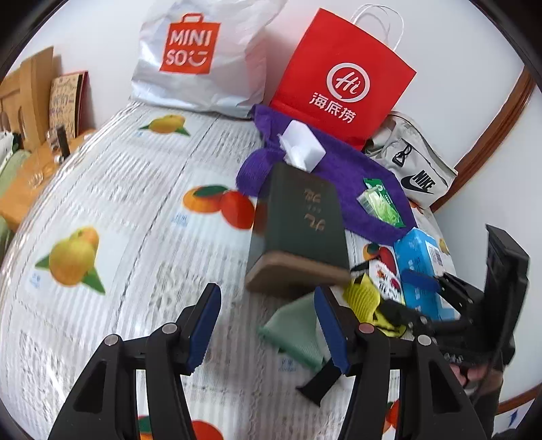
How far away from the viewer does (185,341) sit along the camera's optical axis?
0.069 metres

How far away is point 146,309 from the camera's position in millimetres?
140

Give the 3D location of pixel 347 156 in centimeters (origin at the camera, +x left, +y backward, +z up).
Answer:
(-17.1, -40.2, 16.8)

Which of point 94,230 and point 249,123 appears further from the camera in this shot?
point 249,123

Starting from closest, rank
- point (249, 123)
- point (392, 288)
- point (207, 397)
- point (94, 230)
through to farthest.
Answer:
1. point (207, 397)
2. point (94, 230)
3. point (392, 288)
4. point (249, 123)

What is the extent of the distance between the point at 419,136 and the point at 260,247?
0.492 meters

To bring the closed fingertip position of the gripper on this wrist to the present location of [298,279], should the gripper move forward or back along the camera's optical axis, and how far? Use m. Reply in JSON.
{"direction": "forward", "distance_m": 0.028}

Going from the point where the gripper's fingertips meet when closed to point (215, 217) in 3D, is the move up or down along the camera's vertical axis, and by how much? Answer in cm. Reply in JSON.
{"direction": "up", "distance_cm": 5.4}

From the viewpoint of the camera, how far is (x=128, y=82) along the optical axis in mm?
345

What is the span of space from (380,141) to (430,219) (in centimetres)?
32.4

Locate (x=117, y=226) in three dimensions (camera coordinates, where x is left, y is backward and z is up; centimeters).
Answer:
(14.5, -16.2, 0.8)

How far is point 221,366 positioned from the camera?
138 millimetres

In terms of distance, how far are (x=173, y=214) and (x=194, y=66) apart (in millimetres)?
228

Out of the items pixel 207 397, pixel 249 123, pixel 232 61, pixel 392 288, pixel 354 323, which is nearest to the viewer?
pixel 354 323

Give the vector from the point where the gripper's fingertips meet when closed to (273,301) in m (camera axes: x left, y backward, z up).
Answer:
(-0.005, -0.059, -0.028)

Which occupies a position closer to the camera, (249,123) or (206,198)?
(206,198)

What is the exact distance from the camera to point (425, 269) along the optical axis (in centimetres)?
24.0

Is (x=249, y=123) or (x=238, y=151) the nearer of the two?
(x=238, y=151)

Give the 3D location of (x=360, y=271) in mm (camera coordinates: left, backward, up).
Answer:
(-100, -207, -39)

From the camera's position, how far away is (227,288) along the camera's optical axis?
0.179 m

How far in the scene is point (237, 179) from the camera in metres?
0.232

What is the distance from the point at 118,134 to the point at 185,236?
0.207 metres

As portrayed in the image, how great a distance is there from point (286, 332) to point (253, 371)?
44 millimetres

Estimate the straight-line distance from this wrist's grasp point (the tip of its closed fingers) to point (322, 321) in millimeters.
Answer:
45

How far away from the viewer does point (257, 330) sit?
16.8 centimetres

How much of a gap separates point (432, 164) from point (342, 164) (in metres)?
0.290

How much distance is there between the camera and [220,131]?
302 millimetres
